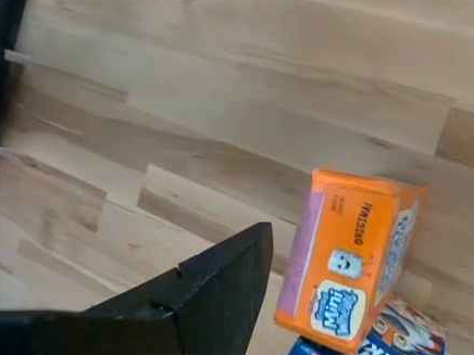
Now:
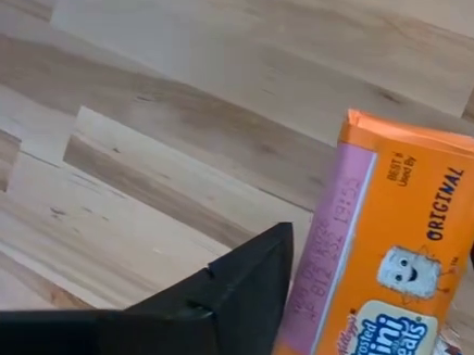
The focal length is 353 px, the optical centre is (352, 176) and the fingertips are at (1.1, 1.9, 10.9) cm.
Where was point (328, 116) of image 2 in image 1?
[333, 161]
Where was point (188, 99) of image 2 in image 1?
[230, 155]
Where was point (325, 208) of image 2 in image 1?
[300, 228]
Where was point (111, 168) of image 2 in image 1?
[173, 210]
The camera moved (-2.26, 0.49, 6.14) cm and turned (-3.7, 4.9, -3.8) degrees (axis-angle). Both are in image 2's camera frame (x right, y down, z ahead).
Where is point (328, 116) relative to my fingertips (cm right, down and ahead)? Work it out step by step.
In image 1: (333, 161)
Lens distortion: small
Without the rotation = (333, 161) rotated by (3.7, -4.9, 3.8) degrees = (304, 136)
Parallax in x = 304 − 328 = -24 px
Pixels from centre = 304 − 352 = -48 px
Depth = (focal length × move right − pixels from centre × move ahead) ÷ parallax = (353 × (-2.26) − (-48) × 6.14) ÷ (-24) = (-797.78 − (-294.72)) ÷ (-24) = -503.06 ÷ (-24) = 21.0 cm
Right of the camera = (x − centre x) × depth ÷ focal length = (328 − 352) × 21.0 ÷ 353 = -1.4 cm
Down from the camera = (y − centre y) × depth ÷ focal length = (116 − 176) × 21.0 ÷ 353 = -3.6 cm
Offset = (right, down, depth) − fingertips = (-1.4, -3.6, 21.0) − (1.1, 1.9, 10.9) = (-2.5, -5.5, 10.1) cm
Between the fingers? no
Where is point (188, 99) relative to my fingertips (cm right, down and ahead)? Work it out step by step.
In image 1: (230, 155)
Lens distortion: small
Without the rotation = (230, 155) rotated by (3.7, -4.9, 3.8) degrees = (197, 121)
Parallax in y = 121 − 99 = 22 px
Pixels from centre = 121 − 176 = -55 px
Depth = (focal length × move down − pixels from centre × move ahead) ÷ parallax = (353 × 0.49 − (-55) × 6.14) ÷ 22 = (172.97 − (-337.7)) ÷ 22 = 510.67 ÷ 22 = 23.2 cm
Right of the camera = (x − centre x) × depth ÷ focal length = (188 − 352) × 23.2 ÷ 353 = -10.8 cm
Down from the camera = (y − centre y) × depth ÷ focal length = (99 − 176) × 23.2 ÷ 353 = -5.1 cm
Offset = (right, down, depth) − fingertips = (-10.8, -5.1, 23.2) − (1.1, 1.9, 10.9) = (-11.9, -7.0, 12.3) cm
Between the fingers? no
